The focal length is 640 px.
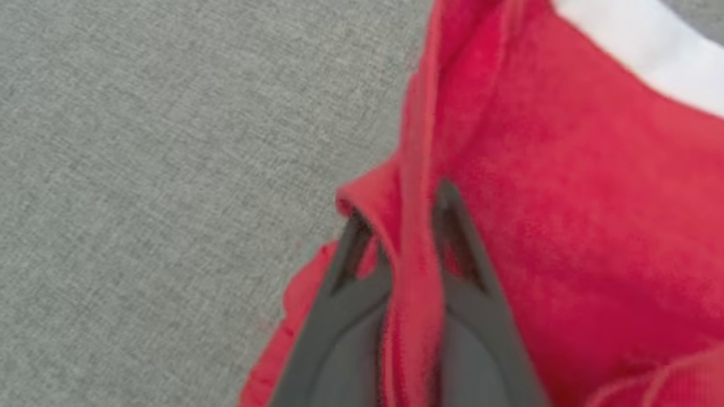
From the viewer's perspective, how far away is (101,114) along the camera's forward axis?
19.4cm

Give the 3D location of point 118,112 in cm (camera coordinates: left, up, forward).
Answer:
(7.2, 2.7, 19.2)

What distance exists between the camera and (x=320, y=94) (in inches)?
7.08

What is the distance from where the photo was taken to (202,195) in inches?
6.89

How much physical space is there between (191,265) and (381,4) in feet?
0.303

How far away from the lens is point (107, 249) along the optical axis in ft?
0.575

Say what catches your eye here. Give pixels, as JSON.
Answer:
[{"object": "garment", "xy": [693, 244]}]

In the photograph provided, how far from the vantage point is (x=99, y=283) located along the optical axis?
0.172 m

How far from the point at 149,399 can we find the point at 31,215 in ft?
0.216

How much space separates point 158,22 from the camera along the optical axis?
20.3 cm

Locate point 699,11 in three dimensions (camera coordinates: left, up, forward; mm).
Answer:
(-94, 54, 168)

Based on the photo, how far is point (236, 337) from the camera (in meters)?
0.158

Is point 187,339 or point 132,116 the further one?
point 132,116

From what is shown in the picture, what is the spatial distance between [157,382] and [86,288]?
0.033 metres

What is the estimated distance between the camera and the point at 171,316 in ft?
0.538

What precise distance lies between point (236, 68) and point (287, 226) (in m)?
0.054
